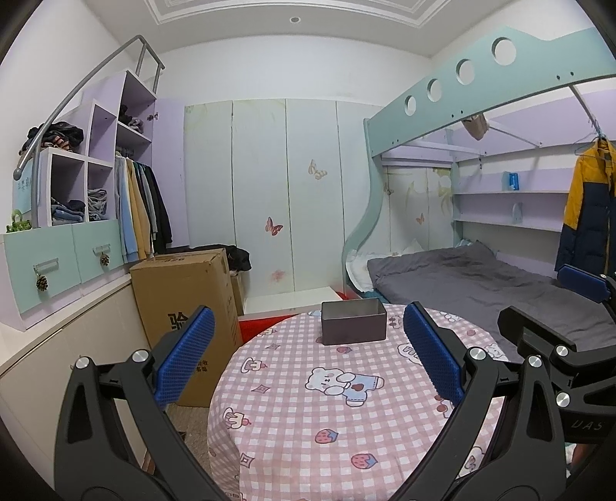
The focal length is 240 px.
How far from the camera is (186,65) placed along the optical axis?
4.576ft

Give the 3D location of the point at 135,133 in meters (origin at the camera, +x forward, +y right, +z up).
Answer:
(1.090, -1.097, 0.654)

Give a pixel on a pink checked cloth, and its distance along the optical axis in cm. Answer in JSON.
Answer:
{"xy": [308, 424], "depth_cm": 26.3}

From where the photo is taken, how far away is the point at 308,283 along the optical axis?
1.764 meters

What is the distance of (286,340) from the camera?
512 mm

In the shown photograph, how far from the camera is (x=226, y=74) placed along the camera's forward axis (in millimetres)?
1483

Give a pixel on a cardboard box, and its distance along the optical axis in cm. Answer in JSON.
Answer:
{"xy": [189, 305], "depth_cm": 91.5}

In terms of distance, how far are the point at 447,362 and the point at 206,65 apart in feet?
7.173

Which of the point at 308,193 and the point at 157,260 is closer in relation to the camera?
the point at 157,260

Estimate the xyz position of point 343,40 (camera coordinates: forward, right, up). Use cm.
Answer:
(162.4, 30.5, 181.6)

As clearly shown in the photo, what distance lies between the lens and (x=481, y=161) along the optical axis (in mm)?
1555

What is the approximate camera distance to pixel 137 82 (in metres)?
0.962

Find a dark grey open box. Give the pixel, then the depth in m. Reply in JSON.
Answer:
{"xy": [353, 322], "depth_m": 0.474}

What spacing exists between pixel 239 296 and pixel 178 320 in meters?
0.464

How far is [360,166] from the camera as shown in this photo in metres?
1.741

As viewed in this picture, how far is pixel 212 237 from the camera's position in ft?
5.215

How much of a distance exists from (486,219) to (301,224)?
1.507 m

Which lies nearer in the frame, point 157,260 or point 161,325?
point 161,325

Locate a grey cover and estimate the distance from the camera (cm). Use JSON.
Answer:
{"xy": [481, 281], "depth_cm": 110.4}

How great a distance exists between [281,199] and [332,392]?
1.447 m

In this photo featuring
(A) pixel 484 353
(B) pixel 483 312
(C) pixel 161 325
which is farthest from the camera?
(C) pixel 161 325
